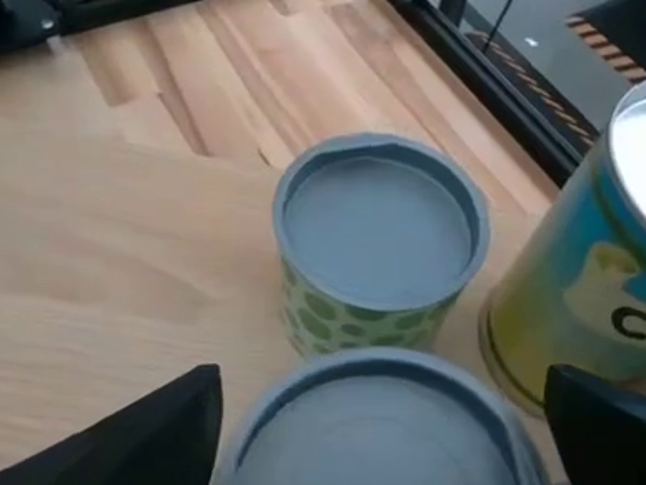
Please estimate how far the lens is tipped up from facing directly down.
33°
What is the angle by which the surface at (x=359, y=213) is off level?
5°
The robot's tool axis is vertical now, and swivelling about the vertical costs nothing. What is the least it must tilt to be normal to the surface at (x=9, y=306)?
0°
